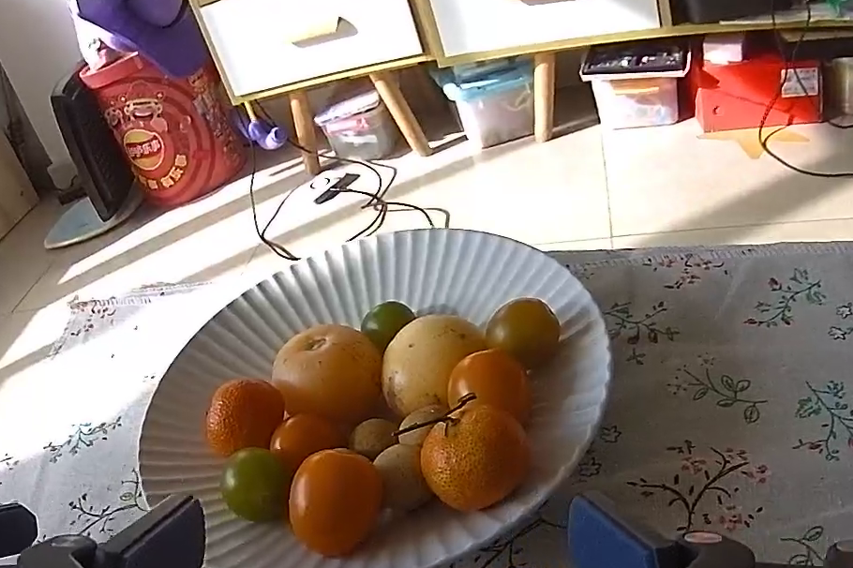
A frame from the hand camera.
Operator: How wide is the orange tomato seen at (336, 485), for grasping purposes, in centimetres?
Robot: Roughly 3.1 cm.
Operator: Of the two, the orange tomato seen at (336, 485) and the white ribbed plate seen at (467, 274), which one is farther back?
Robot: The white ribbed plate.
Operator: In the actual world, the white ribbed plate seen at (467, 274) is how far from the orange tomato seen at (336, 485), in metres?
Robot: Roughly 0.147 m.
